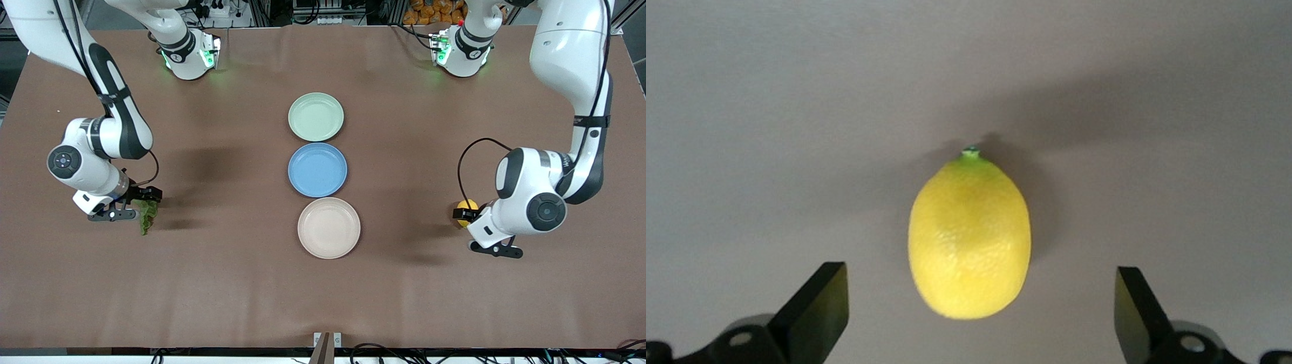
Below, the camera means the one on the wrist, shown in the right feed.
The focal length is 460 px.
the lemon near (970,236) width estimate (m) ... 0.06
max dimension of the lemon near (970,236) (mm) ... 84
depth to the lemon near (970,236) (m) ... 0.20
